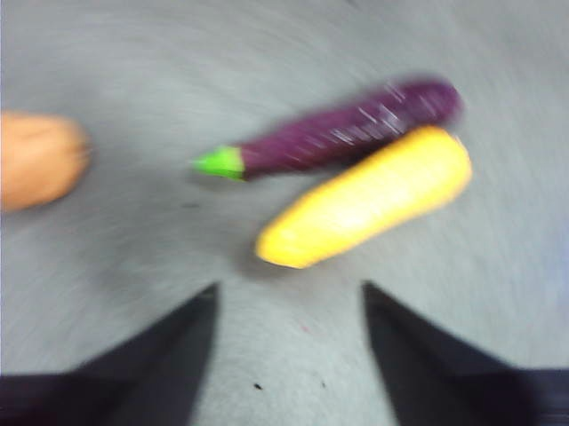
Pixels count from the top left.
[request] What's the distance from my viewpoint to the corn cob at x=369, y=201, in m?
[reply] 0.237 m.
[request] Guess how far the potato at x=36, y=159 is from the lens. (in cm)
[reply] Its depth is about 24.4 cm.
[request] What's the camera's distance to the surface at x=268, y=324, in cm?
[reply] It's roughly 25.5 cm from the lens.
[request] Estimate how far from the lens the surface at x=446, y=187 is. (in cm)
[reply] Looks like 23.8 cm.
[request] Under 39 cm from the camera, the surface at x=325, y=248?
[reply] Yep
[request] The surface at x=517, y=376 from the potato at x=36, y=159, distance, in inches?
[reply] The distance is about 10.6 in.
